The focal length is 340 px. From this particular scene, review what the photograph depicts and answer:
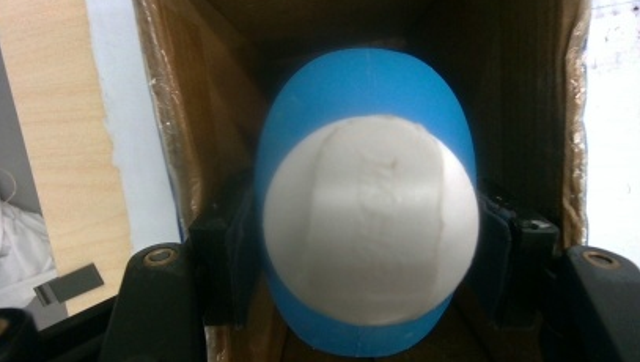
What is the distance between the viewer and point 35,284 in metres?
0.98

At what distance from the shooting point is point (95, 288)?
0.931ft

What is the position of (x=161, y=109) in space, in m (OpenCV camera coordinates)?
(-0.041, -0.018, 0.087)

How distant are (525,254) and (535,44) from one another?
2.21 inches

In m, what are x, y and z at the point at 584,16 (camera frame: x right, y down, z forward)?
(0.058, -0.036, 0.074)

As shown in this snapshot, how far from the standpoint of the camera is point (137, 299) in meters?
0.06

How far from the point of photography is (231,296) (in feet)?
0.24

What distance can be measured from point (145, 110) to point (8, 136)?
1014 millimetres

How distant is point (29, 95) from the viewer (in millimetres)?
263

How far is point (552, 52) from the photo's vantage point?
0.08 metres

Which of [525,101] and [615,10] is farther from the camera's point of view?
[615,10]

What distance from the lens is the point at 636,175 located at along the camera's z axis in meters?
0.23

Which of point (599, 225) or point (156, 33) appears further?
point (599, 225)

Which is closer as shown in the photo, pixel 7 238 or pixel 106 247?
pixel 106 247

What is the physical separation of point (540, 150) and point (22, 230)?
1.25m

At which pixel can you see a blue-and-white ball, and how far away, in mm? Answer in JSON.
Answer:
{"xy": [368, 221], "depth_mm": 62}

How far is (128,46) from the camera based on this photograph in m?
0.24
